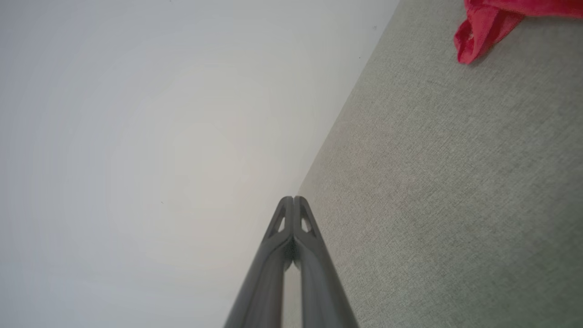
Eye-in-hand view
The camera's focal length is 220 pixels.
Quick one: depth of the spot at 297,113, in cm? 58.3
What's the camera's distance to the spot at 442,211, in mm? 153
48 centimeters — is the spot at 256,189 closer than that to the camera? no
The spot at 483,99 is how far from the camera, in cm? 14.7
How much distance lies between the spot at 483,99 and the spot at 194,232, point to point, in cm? 72.8
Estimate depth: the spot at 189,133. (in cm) 57.1
